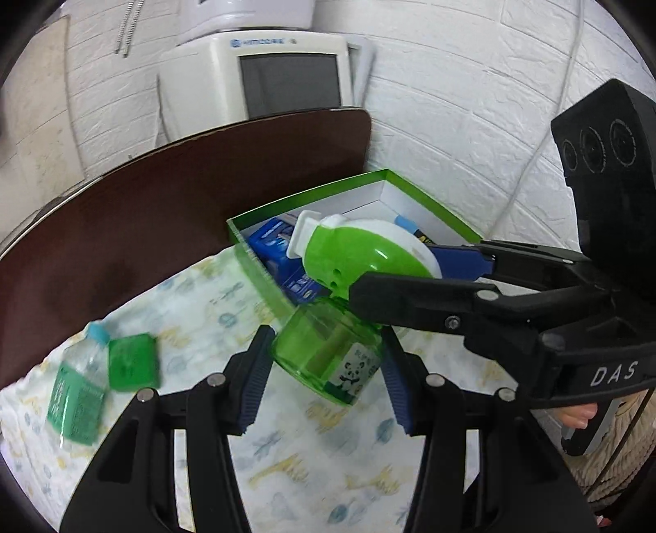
depth to the cloth at (312, 443) (mm) = 188
sensor-to-green box at (260, 269) distance (mm) = 227
pixel (330, 435) z distance from camera (mm) = 194
